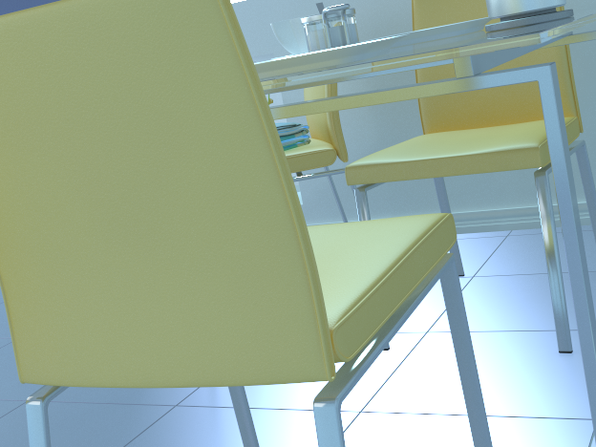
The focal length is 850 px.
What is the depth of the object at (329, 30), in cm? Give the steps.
Opposite edges: (304, 32), (356, 22)
True size ≈ 8.5 cm
Size in the image = √((356 − 304)² + (32 − 22)²) = 53 px
Distance from the camera = focal length × true size ÷ size in the image = 850 × 8.5 ÷ 53 = 136.3 cm
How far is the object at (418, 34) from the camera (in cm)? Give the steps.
Opposite edges: (358, 45), (486, 24)
True size ≈ 23.2 cm
Size in the image = √((486 − 358)² + (45 − 24)²) = 130 px
Distance from the camera = focal length × true size ÷ size in the image = 850 × 23.2 ÷ 130 = 151.7 cm
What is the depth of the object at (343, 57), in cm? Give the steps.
Opposite edges: (257, 73), (407, 44)
True size ≈ 20.3 cm
Size in the image = √((407 − 257)² + (73 − 44)²) = 153 px
Distance from the camera = focal length × true size ÷ size in the image = 850 × 20.3 ÷ 153 = 112.8 cm
